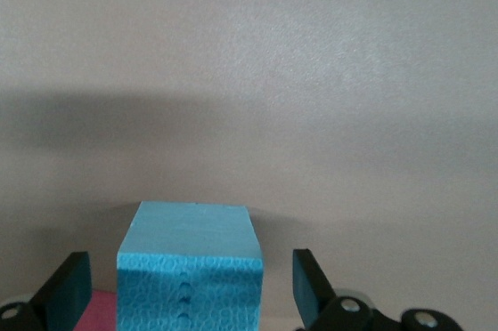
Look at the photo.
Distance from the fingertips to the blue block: three centimetres.
